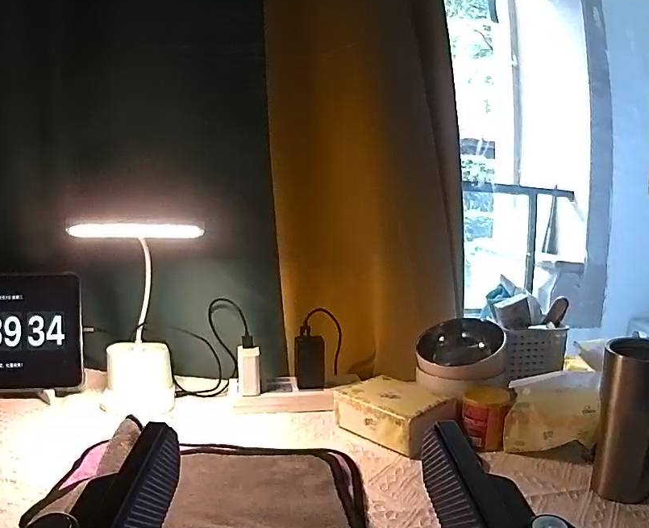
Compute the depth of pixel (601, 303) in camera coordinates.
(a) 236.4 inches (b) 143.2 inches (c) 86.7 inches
(c)
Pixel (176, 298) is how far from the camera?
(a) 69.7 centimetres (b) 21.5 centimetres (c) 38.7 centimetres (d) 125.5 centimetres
(a)
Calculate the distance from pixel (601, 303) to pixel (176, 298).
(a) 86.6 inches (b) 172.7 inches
(a)
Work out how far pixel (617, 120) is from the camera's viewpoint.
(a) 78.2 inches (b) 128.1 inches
(a)
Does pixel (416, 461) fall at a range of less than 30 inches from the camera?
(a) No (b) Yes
(b)
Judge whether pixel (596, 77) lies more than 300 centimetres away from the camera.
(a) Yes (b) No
(b)
